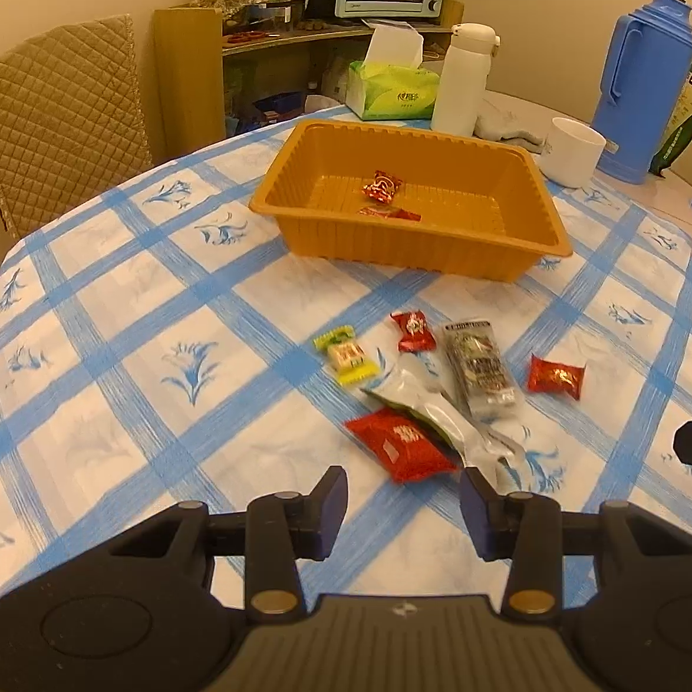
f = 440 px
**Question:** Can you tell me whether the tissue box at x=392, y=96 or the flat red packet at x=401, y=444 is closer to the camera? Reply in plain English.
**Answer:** The flat red packet, by the look of it.

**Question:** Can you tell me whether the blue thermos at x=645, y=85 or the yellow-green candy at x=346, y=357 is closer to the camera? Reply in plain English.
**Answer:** The yellow-green candy, by the look of it.

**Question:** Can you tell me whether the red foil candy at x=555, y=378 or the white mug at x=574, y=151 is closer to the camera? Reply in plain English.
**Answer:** The red foil candy, by the look of it.

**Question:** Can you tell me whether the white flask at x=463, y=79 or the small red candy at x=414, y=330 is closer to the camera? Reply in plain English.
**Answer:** The small red candy, by the look of it.

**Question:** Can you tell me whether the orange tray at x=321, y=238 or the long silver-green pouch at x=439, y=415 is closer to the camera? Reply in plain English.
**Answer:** The long silver-green pouch, by the look of it.

